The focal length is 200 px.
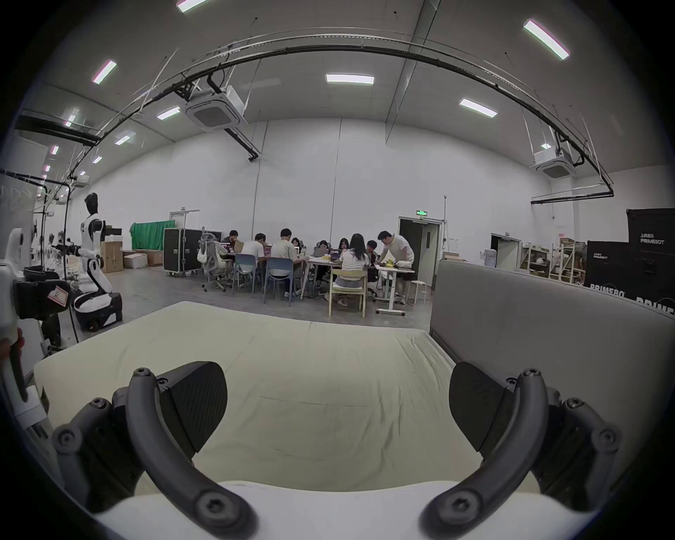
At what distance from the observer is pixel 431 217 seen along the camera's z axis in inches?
228.16

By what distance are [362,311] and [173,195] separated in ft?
27.042

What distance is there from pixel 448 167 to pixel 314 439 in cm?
753.0

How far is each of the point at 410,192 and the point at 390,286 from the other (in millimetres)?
3334

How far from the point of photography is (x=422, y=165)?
557.6cm

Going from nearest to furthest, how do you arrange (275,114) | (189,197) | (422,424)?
(422,424), (275,114), (189,197)

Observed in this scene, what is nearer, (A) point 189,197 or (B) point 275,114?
(B) point 275,114

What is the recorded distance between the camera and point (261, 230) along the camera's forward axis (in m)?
5.960

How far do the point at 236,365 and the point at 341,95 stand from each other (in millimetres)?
6428

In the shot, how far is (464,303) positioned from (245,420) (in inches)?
41.66

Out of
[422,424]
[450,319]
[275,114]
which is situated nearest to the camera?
[422,424]

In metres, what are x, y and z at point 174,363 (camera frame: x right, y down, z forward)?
(-0.710, 0.404, 0.620)

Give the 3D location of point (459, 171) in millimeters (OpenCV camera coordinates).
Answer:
(4214, -3411, 5544)

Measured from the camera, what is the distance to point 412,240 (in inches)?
259.87

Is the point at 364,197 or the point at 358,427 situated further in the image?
the point at 364,197

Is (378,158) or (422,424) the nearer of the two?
(422,424)

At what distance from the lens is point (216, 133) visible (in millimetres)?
5517

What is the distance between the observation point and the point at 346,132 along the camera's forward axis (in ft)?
18.080

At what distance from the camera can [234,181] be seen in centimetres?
577.4

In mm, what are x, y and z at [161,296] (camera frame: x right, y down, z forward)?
(-3159, 462, 2684)

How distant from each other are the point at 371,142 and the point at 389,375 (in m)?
6.640

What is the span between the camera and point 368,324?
8.866ft

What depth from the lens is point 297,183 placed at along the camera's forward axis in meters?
5.758
